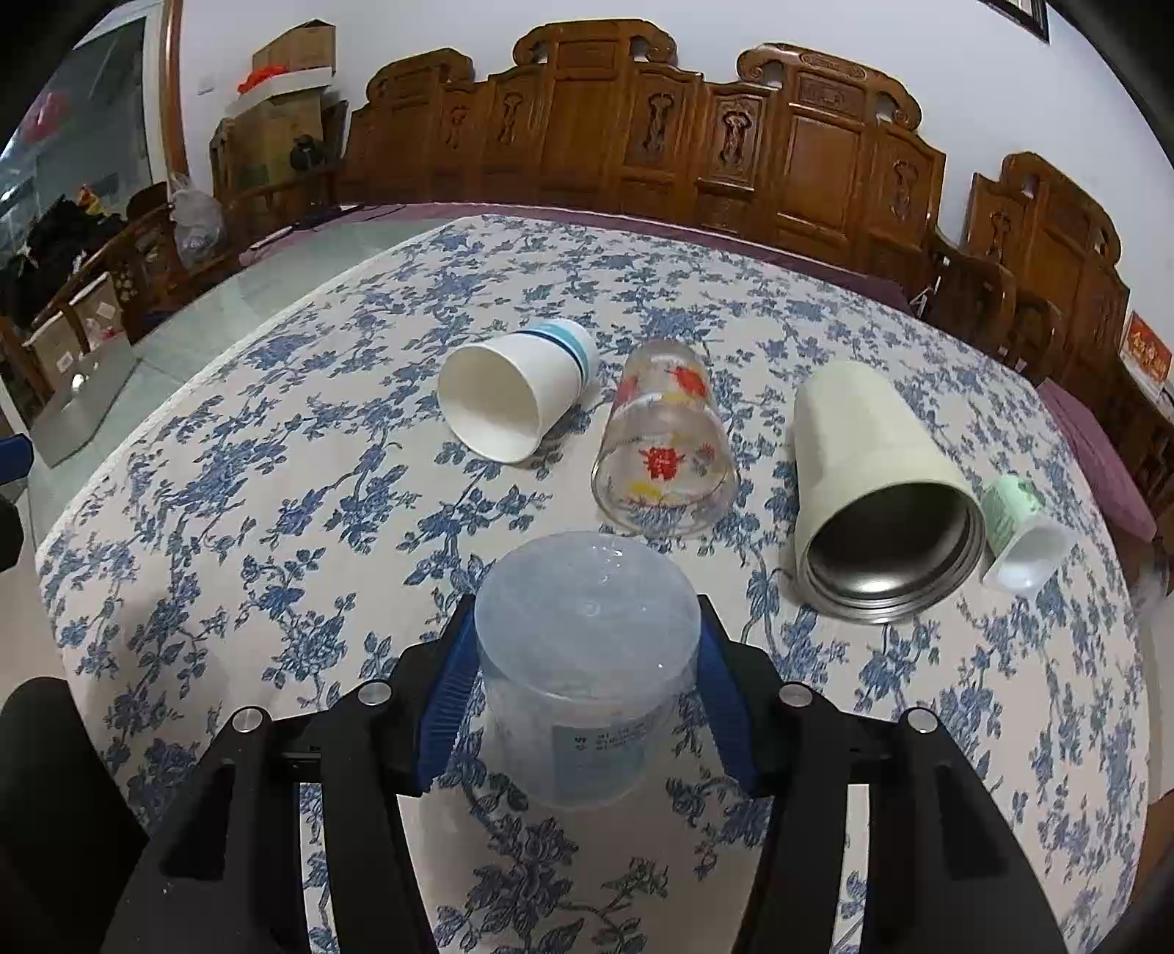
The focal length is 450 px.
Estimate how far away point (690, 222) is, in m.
1.074
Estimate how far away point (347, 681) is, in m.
0.163
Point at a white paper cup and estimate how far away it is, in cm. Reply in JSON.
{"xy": [503, 392], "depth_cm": 23.1}
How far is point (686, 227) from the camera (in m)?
1.040
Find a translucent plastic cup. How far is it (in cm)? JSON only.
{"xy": [588, 624], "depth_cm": 9.9}
